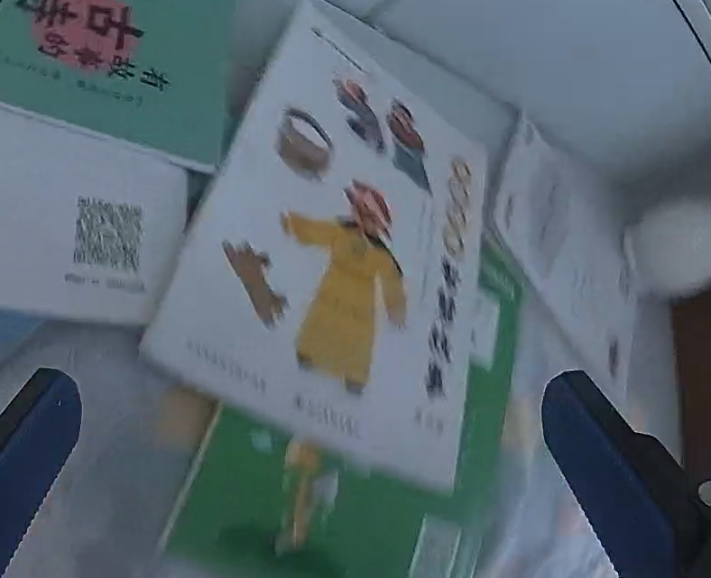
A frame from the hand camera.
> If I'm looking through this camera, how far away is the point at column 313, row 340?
22.2 cm.
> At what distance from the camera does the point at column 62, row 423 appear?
9.7 cm.
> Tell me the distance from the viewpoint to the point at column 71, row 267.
16.3 cm.
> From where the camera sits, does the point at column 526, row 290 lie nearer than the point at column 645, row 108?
Yep.
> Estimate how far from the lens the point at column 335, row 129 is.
26.2 cm.
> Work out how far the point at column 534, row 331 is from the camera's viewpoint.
33.9 cm.
